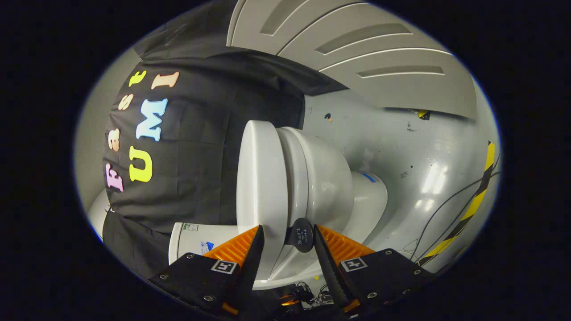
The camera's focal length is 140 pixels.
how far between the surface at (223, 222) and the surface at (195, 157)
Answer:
Straight-line distance, the surface at (223, 222) to the surface at (195, 157): 712 mm.
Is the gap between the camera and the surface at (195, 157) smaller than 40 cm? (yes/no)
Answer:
No.
